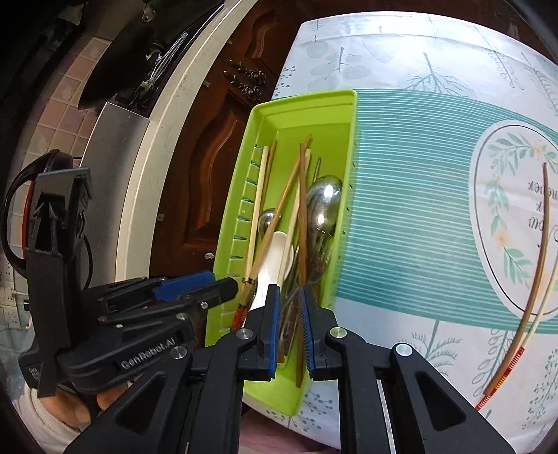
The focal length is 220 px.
the spot at (293, 412) observed depth: 147 millimeters.
lime green utensil tray pixel: (314, 104)
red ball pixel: Red ball not visible.
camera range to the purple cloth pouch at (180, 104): Not in this picture.
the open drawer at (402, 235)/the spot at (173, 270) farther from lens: No open drawer visible.
